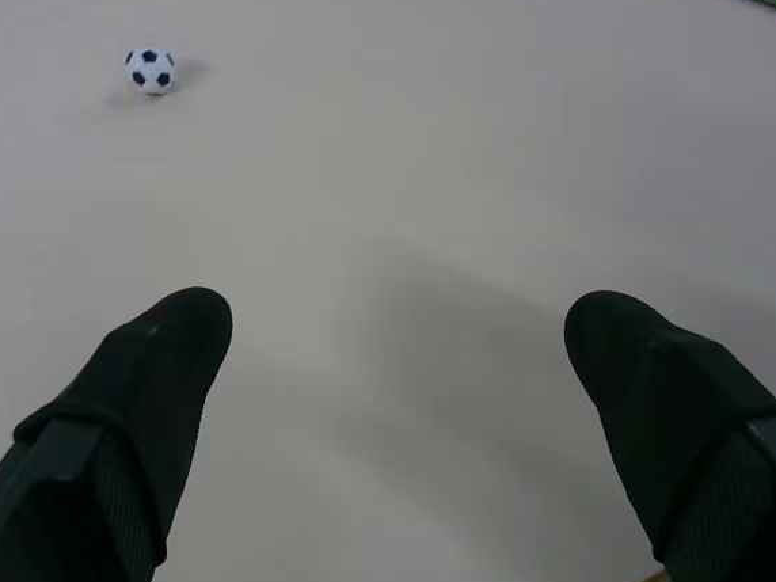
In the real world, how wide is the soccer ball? 26 millimeters
